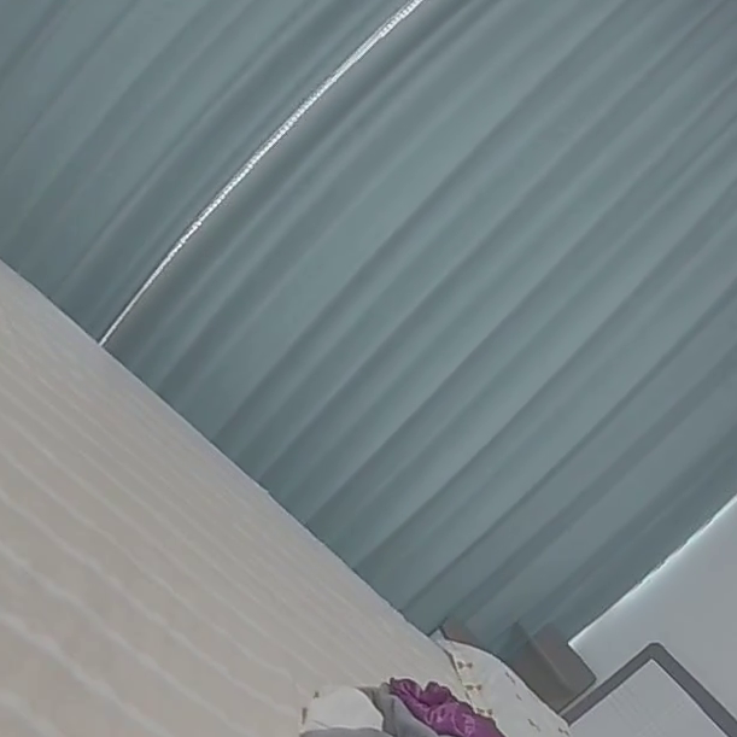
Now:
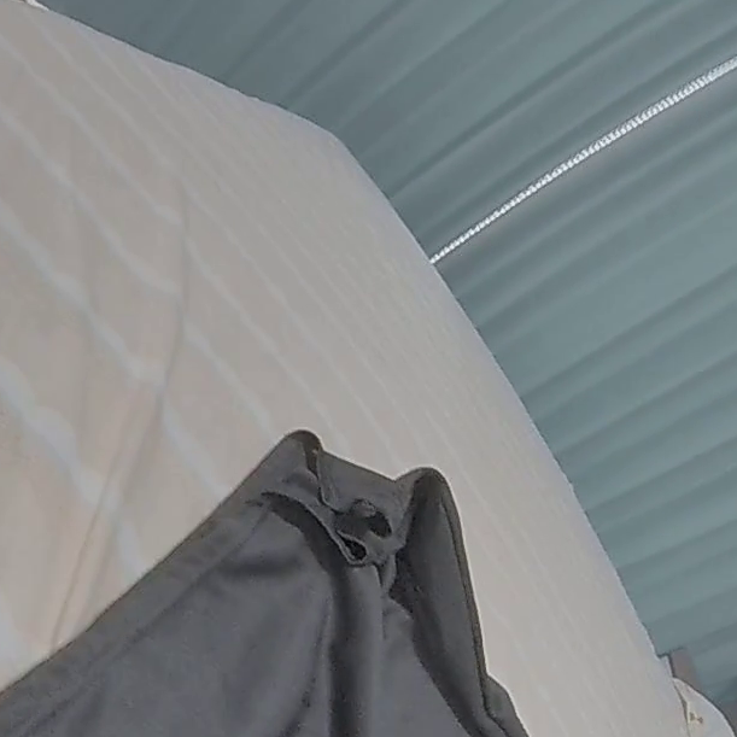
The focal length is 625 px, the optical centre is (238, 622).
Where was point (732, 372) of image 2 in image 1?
[404, 349]
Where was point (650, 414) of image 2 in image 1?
[343, 409]
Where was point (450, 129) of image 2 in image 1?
[102, 210]
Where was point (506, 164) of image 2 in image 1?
[155, 228]
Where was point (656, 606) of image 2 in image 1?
[412, 582]
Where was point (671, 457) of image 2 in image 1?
[374, 442]
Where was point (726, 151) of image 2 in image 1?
[344, 160]
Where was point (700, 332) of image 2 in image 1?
[363, 324]
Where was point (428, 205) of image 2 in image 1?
[97, 281]
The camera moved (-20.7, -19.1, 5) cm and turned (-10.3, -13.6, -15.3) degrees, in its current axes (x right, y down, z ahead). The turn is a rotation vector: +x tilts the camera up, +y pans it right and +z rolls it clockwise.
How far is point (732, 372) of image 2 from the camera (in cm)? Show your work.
Same point in image 1: (404, 349)
Lens distortion: too large to triangulate
Depth ≈ 121.7 cm
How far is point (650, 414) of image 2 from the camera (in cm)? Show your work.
Same point in image 1: (343, 409)
Lens distortion: too large to triangulate
Depth ≈ 136.9 cm
